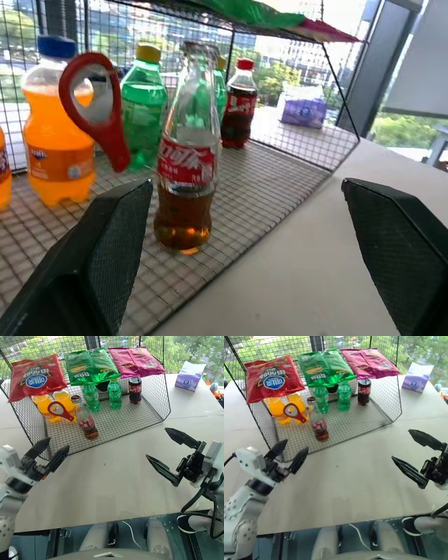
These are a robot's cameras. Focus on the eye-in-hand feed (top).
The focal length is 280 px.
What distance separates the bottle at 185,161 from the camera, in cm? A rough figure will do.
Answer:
22 cm.
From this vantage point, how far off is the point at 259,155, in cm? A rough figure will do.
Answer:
49 cm.
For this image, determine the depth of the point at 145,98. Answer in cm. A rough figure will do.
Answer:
32 cm.
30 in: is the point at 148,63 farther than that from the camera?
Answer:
No.
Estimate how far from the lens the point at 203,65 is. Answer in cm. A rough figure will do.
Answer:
21 cm.
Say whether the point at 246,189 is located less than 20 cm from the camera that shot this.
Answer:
No.
